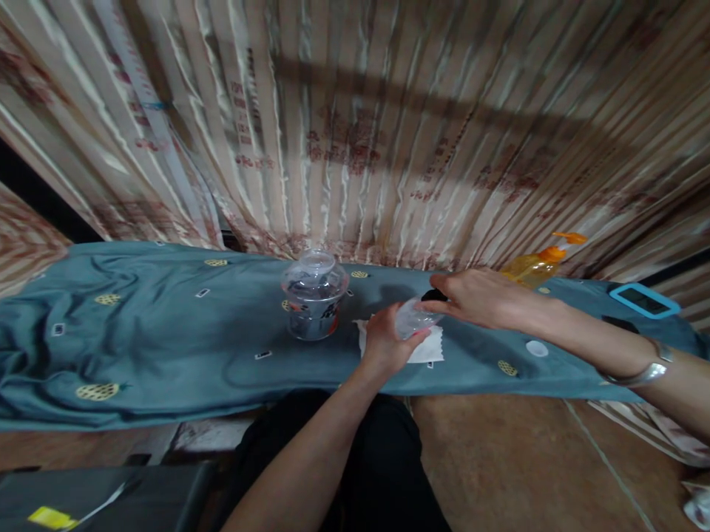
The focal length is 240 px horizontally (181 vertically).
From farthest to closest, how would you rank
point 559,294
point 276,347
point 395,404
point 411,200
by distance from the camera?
1. point 411,200
2. point 559,294
3. point 276,347
4. point 395,404

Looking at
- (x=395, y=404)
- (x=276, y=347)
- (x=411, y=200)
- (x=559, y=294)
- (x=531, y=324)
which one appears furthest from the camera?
(x=411, y=200)

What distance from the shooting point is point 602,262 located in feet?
3.493

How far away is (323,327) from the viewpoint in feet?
1.251

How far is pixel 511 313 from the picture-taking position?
0.624 feet

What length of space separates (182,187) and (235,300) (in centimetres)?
67.6

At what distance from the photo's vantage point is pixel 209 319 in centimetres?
43.6

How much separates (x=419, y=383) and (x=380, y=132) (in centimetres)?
85.3

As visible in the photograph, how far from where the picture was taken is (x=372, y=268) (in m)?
0.604

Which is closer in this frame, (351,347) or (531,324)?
(531,324)

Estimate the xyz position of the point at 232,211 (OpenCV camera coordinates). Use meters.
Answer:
(-0.467, -0.281, 0.995)

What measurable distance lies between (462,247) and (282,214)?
739 millimetres

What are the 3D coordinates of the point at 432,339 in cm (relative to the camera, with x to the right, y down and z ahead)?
(15.3, 19.1, 44.3)

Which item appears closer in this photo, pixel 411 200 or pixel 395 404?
pixel 395 404

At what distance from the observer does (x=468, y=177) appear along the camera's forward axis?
79.8 cm

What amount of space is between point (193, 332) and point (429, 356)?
0.401 metres

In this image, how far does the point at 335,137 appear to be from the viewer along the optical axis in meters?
0.715

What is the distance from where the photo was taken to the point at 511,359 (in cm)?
43.0

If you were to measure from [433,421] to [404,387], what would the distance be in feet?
1.686

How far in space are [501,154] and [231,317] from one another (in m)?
0.953

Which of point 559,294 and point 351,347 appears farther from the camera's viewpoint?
point 559,294

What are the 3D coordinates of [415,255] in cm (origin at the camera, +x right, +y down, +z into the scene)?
(26.5, -6.1, 99.5)

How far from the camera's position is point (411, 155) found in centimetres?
74.9
